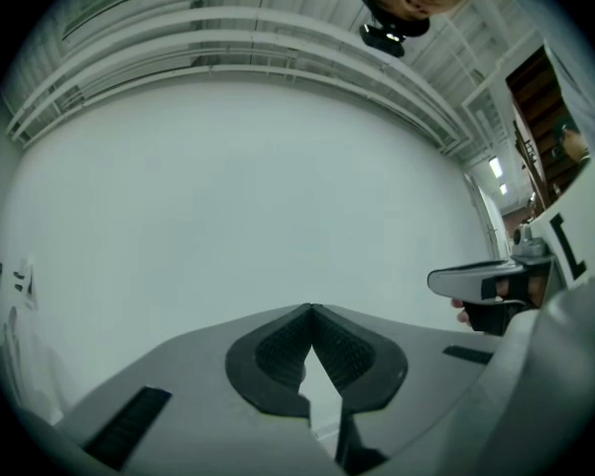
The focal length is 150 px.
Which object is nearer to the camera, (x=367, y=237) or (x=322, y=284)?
(x=322, y=284)

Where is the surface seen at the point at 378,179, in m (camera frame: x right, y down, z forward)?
(0.446, -0.322, 0.728)

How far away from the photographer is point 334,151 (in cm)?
70.3

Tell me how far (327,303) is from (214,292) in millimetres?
366

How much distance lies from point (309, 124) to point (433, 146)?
1.79 metres

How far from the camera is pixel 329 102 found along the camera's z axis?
87.3cm

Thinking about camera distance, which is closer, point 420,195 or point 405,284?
point 405,284

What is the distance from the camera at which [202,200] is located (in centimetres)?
47.6

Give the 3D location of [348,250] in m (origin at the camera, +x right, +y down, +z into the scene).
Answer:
(0.198, 0.049, 0.558)

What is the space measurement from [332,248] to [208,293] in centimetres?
44.2

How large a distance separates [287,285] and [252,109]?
0.92 meters

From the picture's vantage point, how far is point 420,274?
628mm

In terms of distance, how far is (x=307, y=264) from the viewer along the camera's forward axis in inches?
19.89

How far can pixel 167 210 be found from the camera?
434 millimetres

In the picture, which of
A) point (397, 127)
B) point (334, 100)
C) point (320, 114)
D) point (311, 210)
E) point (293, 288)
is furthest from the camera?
point (397, 127)

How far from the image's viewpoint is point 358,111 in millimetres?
944

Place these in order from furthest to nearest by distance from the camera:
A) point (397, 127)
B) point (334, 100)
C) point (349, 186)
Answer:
1. point (397, 127)
2. point (334, 100)
3. point (349, 186)

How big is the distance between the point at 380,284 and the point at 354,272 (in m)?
0.14

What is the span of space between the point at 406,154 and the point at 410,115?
0.54 meters

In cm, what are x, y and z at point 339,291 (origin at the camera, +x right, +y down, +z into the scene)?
(14.9, 19.1, 50.6)

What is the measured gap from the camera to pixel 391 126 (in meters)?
1.03

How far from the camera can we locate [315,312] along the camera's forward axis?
9.4 cm

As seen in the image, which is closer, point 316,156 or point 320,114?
point 316,156
